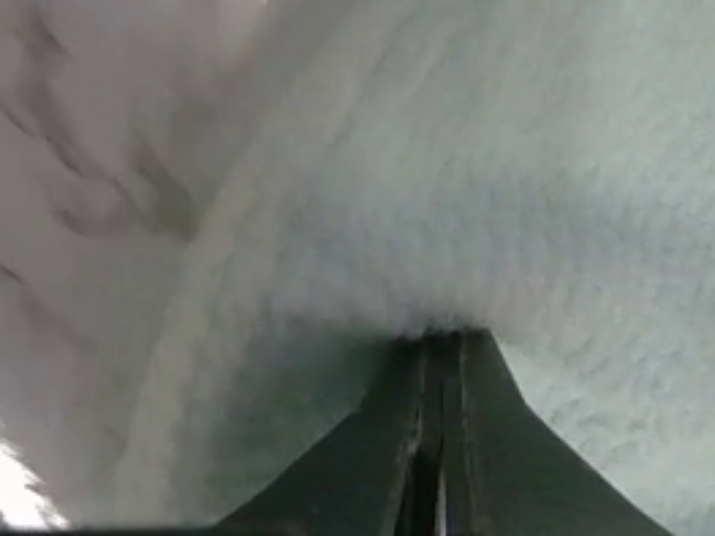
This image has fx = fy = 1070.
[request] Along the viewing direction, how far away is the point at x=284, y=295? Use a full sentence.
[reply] The point at x=284, y=295 is at a depth of 0.134 m.
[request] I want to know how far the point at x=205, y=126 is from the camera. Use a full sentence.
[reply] From the look of it, the point at x=205, y=126 is 0.118 m from the camera.
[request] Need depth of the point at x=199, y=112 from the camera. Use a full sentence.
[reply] The depth of the point at x=199, y=112 is 0.117 m.
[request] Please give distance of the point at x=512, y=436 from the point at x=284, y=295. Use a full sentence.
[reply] distance from the point at x=512, y=436 to the point at x=284, y=295 is roughly 0.042 m
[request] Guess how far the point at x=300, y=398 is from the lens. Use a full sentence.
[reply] The depth of the point at x=300, y=398 is 0.145 m.
